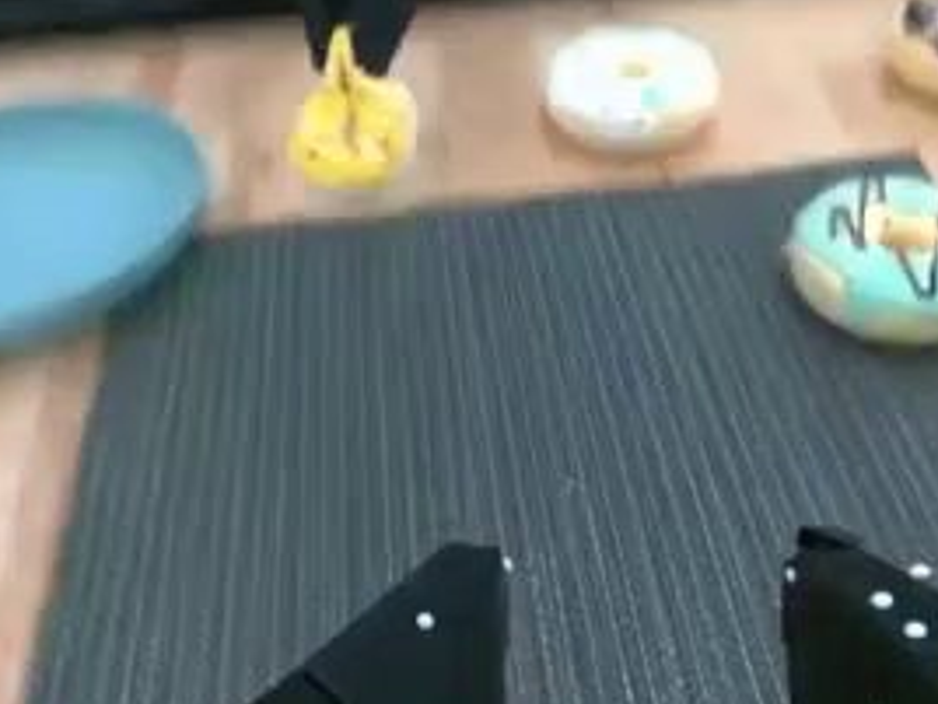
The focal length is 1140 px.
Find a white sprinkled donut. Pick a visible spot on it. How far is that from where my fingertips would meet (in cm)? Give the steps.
Where the fingertips would meet: pixel (643, 572), depth ≈ 10.9 cm
White sprinkled donut: pixel (635, 85), depth ≈ 52.9 cm
Forward = object depth - fingertip depth = 52.9 - 10.9 = 42.0 cm
Right of the fingertips ≈ 3.7 cm
Down from the fingertips ≈ -15.5 cm
Distance = sqrt(forward^2 + right^2 + down^2) = sqrt(42.0^2 + 3.7^2 + (-15.5)^2) = 44.9 cm
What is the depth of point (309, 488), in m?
0.381
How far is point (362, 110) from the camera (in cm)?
32.8
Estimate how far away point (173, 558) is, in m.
0.361
